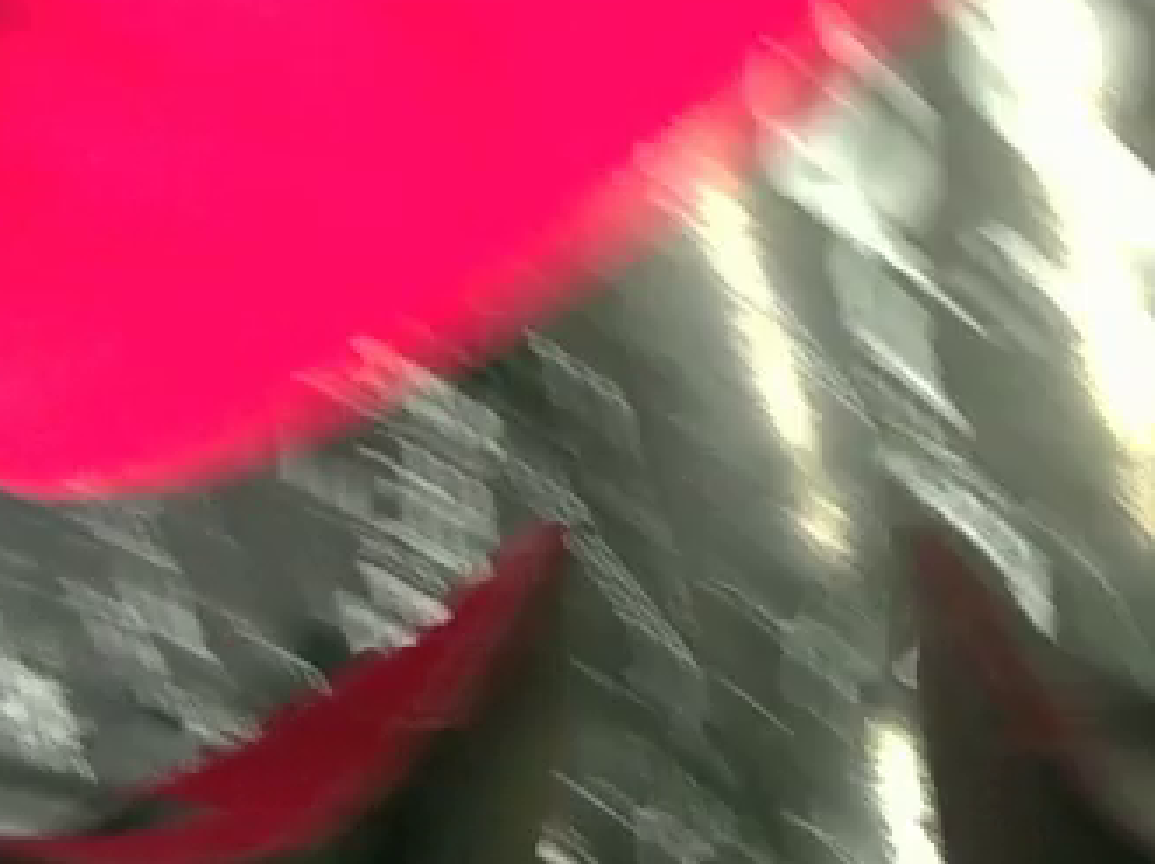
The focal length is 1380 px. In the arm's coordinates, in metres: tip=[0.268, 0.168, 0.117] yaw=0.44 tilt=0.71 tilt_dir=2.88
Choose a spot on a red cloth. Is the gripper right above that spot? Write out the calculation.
Red cloth: pixel (190, 15)
Where the gripper would land: (1081, 278)
Error right in the picture ≈ -0.189 m
Error up in the picture ≈ 0.030 m
Picture right, in the arm's axes = (cos(yaw), sin(yaw)) = (cos(0.44), sin(0.44)) = (0.905, 0.426)
Picture up, in the arm's axes = (-sin(yaw), cos(yaw)) = (-0.426, 0.905)
Move = error right × picture right + error up × picture up = -0.189 × (0.905, 0.426) + 0.030 × (-0.426, 0.905) = (-0.184, -0.053) m
Target = tip + move = (0.268, 0.168) + (-0.184, -0.053) = (0.084, 0.115) m
Length of the move = √((-0.184)² + (-0.053)²) = 0.191 m
Lined up (within 0.02 m)? 0.191 ≥ 0.02, so no
